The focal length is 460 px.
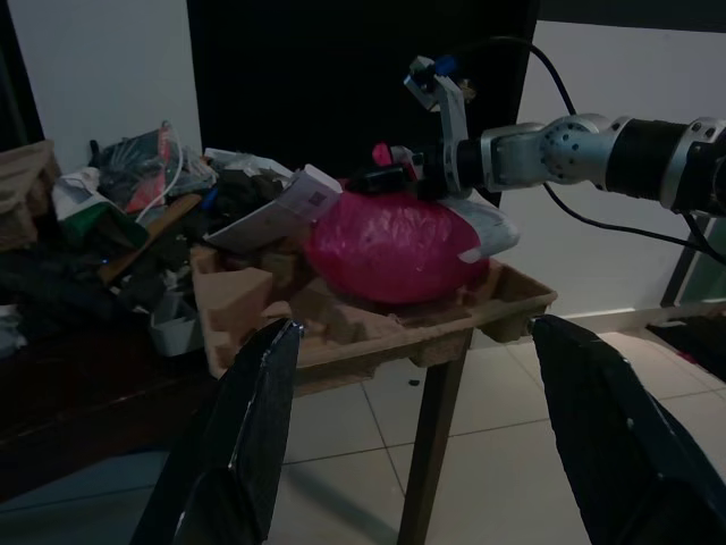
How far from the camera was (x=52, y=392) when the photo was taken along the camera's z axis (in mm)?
387

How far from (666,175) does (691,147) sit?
2.2 cm

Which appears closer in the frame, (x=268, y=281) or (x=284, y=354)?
(x=284, y=354)

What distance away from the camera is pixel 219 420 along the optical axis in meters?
0.072

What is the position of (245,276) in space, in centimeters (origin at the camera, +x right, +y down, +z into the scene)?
(-12.6, 0.6, 47.6)

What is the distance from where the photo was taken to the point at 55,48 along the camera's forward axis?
888 millimetres

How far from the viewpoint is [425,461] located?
2.309 ft

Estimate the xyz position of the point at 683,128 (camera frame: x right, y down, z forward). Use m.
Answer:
(0.214, -0.096, 0.313)

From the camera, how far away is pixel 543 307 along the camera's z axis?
1.560 feet

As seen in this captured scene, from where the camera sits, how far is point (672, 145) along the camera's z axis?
31.2 cm

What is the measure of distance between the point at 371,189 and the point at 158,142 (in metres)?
0.324

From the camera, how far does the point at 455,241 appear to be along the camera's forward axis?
45.5 cm

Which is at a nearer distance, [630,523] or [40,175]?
[630,523]

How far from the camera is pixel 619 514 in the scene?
71 mm

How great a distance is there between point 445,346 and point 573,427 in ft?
1.267

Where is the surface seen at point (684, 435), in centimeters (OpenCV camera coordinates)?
(4.7, 2.5, 6.9)

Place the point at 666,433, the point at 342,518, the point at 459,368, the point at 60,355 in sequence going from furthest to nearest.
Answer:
the point at 342,518 > the point at 459,368 > the point at 60,355 > the point at 666,433

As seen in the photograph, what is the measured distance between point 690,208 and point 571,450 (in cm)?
30.2

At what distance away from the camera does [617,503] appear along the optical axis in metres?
0.072

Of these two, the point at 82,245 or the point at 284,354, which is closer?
the point at 284,354

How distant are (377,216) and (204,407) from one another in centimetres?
38.2

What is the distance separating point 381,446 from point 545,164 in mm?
1007

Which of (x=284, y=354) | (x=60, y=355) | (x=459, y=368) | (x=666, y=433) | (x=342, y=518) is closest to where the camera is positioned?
(x=666, y=433)
